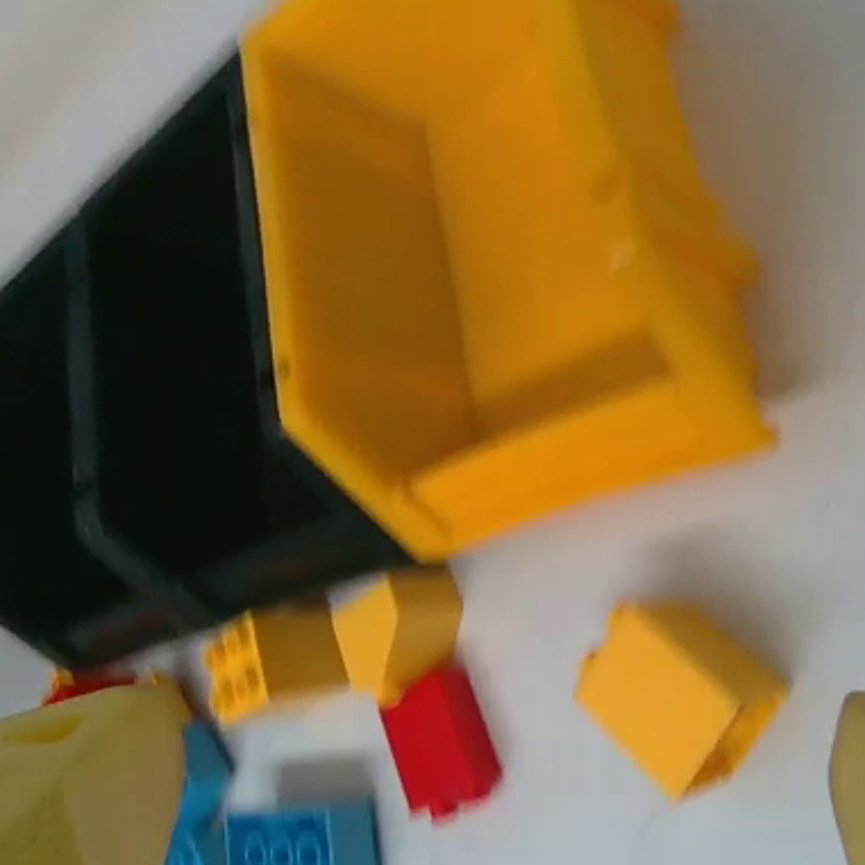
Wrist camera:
Q1. Poking the yellow brick at (673, 686) so it drifts away from the small blue brick at (314, 854): right or left side, as the camera sees it?
A1. left

Q2. If the yellow brick at (673, 686) had been mistakenly moved to exactly where the small blue brick at (314, 854) is, which way would it need to go back in the image, right or left?
A2. right

Q3. To tow the adjoining black bin at (144, 505) toward the nearer side edge of the picture, do you pull it right?
A3. no

